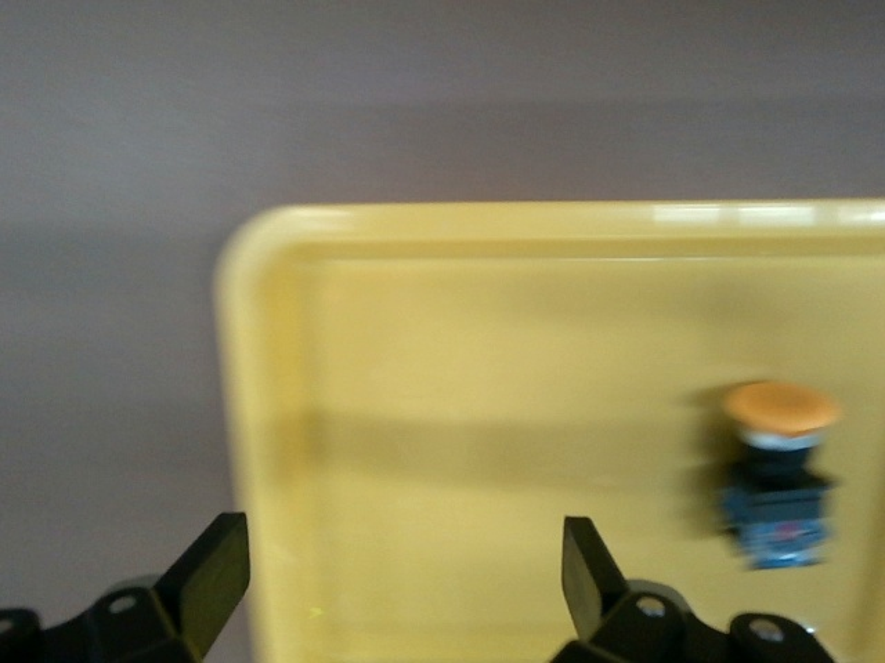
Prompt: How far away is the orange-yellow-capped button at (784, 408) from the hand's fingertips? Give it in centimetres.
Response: 17.5 cm

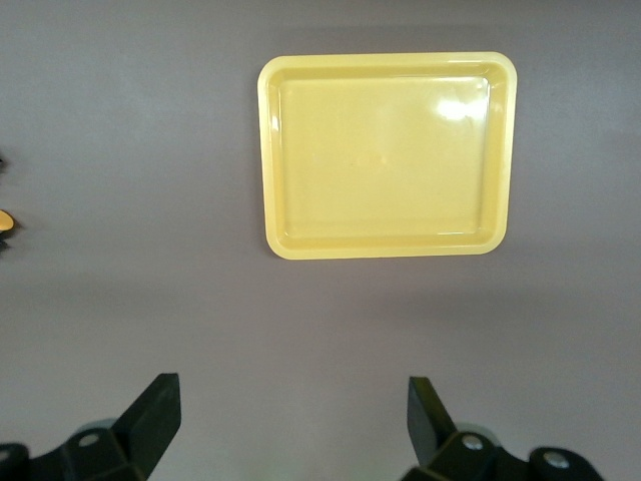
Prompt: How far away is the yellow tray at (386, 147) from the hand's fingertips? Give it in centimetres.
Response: 43.1 cm

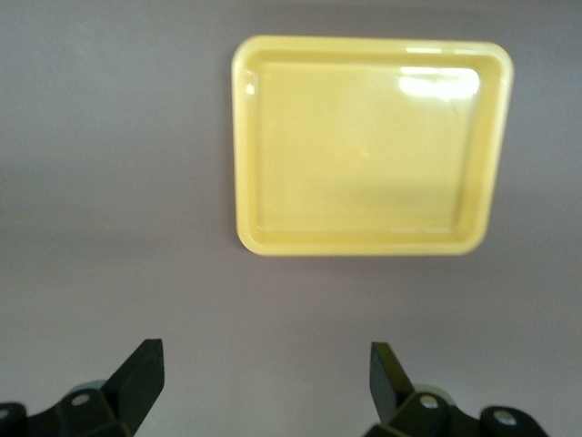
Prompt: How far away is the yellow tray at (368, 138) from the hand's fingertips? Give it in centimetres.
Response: 35.6 cm

